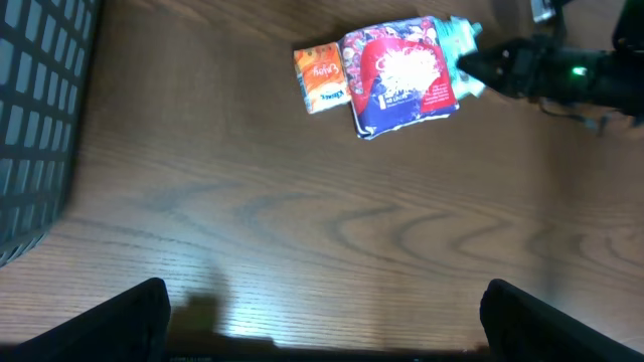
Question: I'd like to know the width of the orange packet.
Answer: 5.4cm

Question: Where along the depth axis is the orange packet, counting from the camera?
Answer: 39.0cm

